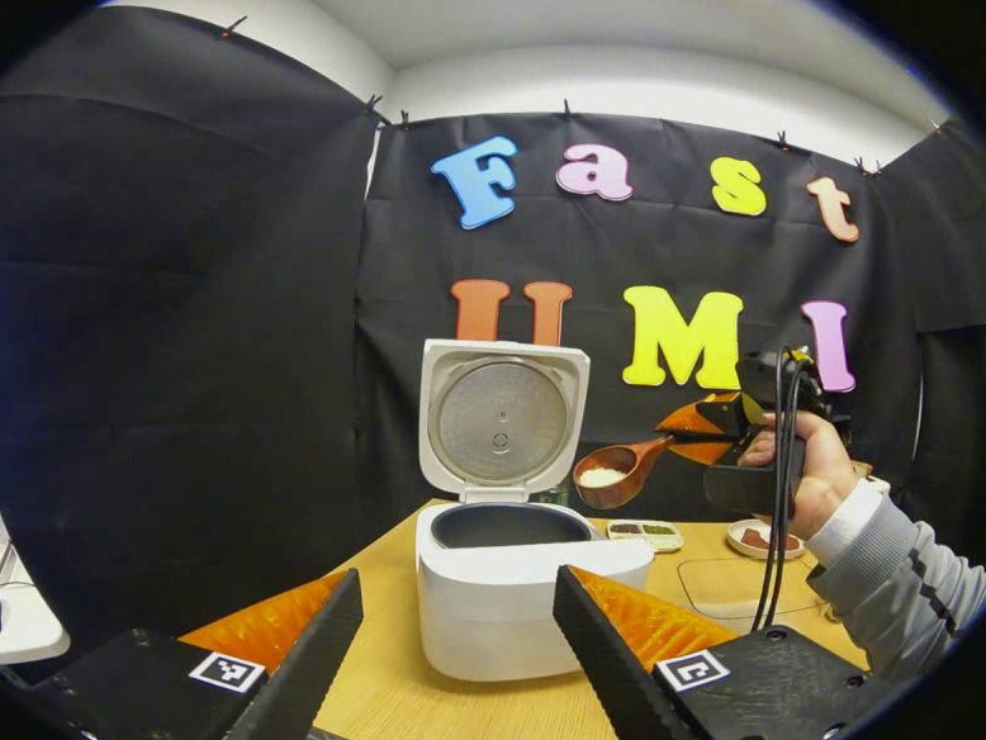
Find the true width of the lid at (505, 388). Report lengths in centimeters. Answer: 22 cm
